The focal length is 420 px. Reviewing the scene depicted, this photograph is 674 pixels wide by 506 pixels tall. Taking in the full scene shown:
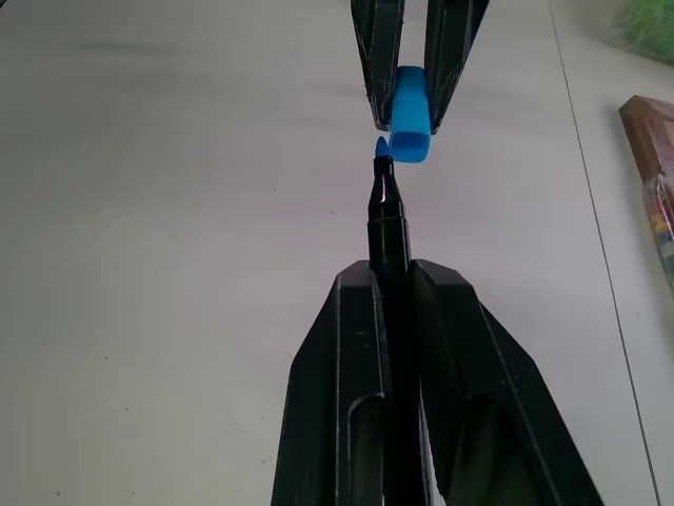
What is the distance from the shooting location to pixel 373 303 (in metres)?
0.074

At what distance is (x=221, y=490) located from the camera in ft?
0.536

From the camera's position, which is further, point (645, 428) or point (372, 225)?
point (645, 428)

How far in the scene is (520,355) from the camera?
65 mm

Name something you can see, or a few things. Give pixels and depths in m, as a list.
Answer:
- marker (388,227): 0.097 m

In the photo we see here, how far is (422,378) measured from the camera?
7.7 cm

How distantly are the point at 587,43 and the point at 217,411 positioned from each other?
0.444 meters

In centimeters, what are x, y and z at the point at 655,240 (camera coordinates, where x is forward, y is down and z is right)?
(27.5, -0.8, 21.7)

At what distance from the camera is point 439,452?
67mm

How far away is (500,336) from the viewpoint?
0.067m

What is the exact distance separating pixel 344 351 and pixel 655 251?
0.296 metres

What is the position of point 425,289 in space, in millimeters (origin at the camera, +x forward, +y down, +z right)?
(81, 7, 18)

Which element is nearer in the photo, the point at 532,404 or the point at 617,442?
the point at 532,404

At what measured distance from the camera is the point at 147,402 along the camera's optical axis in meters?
0.174

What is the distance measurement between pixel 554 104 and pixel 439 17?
0.286m

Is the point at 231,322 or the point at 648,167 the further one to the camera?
the point at 648,167

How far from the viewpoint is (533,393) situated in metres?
0.060

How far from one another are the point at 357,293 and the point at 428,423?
26mm
